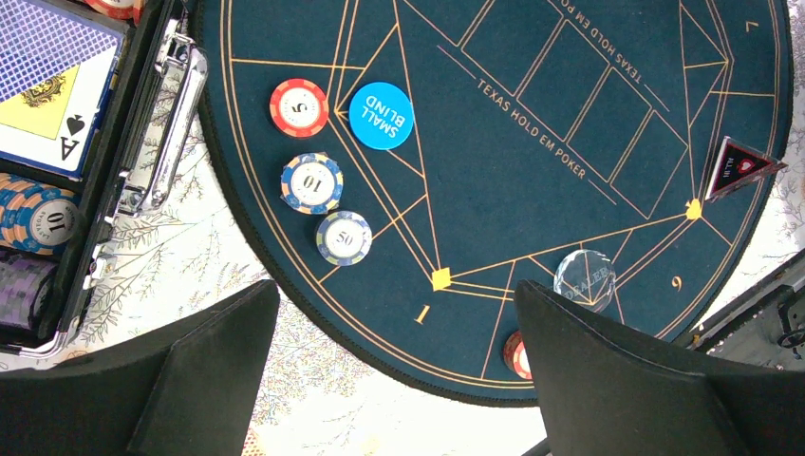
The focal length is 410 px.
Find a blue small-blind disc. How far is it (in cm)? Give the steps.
Position in the image: (381, 115)
Opposite edges: (377, 81), (385, 150)
Span in pixels = √((385 - 377)² + (150 - 81)²) = 69 px
True span ≈ 5.1 cm
Distance from the camera = focal length · true span / span in pixels = 410 · 5.1 / 69 = 30.3 cm
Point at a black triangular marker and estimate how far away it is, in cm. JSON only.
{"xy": [739, 166], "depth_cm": 40.9}
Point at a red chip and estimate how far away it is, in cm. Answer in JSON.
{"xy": [299, 107], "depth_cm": 28.2}
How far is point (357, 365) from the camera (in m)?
0.330
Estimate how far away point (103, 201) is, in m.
0.236
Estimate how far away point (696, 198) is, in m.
0.419
